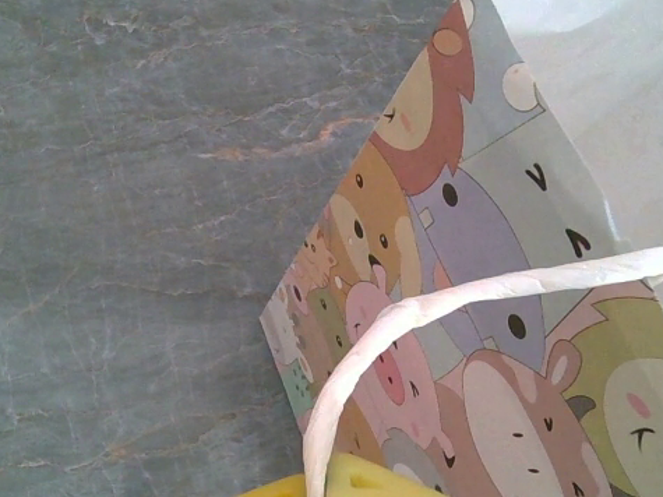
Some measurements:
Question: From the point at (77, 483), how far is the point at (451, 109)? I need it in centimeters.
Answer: 27.9

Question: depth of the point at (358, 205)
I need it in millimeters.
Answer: 185

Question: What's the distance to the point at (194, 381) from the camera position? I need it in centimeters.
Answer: 32.5

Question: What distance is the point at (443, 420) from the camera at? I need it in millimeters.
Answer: 169

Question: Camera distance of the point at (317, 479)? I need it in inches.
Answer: 2.8

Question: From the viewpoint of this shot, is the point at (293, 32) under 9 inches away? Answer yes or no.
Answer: No.

